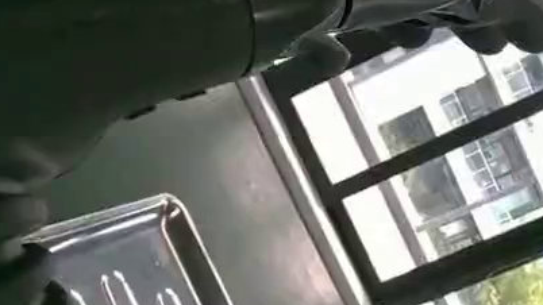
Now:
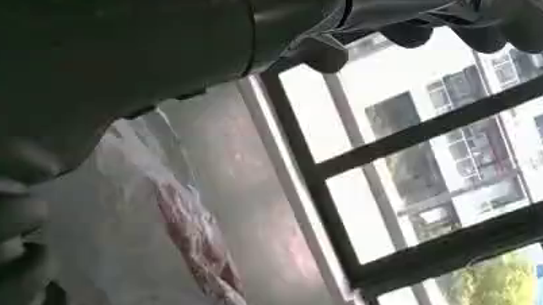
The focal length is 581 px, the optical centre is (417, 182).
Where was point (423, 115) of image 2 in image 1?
[437, 129]
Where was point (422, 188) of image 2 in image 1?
[440, 202]
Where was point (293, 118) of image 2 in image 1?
[308, 141]
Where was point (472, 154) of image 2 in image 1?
[488, 165]
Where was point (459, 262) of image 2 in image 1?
[481, 274]
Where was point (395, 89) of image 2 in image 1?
[408, 105]
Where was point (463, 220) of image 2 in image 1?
[483, 232]
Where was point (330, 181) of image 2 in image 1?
[347, 201]
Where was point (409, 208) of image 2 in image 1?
[428, 223]
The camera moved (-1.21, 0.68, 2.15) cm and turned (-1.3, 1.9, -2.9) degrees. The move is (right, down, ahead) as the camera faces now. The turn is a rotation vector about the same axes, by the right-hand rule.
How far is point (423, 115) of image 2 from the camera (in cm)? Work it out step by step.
In image 1: (437, 129)
Lens distortion: small
With the camera's turn undone = (437, 129) rotated by (1.3, -1.9, 2.9) degrees = (421, 116)
Parallax in x = 421 - 423 = -2 px, too small to triangulate
Depth ~ 273.0 cm
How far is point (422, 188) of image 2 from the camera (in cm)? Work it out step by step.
In image 1: (440, 202)
Lens distortion: small
With the camera's turn undone = (440, 202) rotated by (1.3, -1.9, 2.9) degrees = (420, 189)
Parallax in x = 420 - 422 = -2 px, too small to triangulate
Depth ~ 279.1 cm
